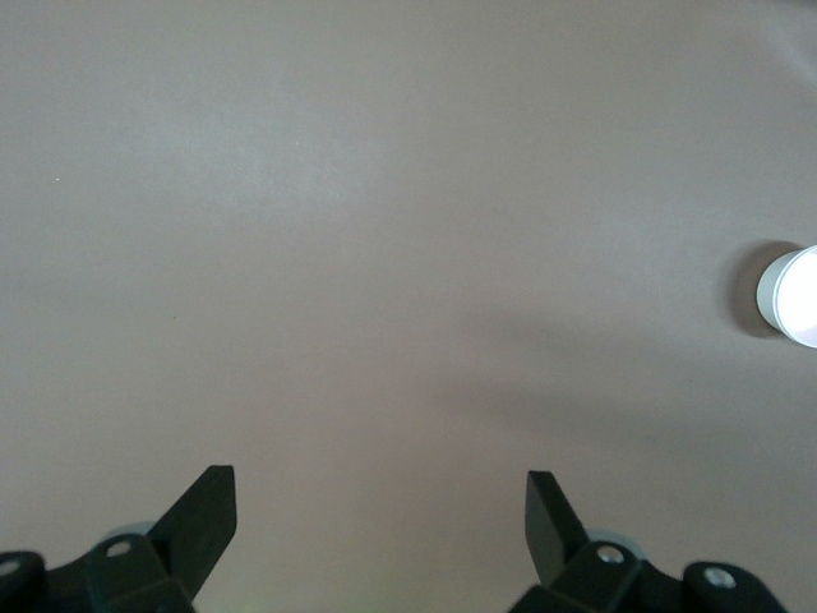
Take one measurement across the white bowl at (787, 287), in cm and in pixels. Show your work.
Actual span ≈ 9.5 cm
Opposite edges: (787, 254), (787, 335)
Span in pixels = 335 − 254 = 81 px
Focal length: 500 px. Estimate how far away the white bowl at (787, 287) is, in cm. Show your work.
Depth = focal length × actual span / span in pixels = 500 × 9.5 / 81 = 58.6 cm
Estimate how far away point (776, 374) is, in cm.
61.8
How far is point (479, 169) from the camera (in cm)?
58.2
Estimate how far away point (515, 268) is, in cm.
59.9
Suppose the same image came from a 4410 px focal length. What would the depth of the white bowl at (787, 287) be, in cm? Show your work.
Depth = focal length × actual span / span in pixels = 4410 × 9.5 / 81 = 517.2 cm
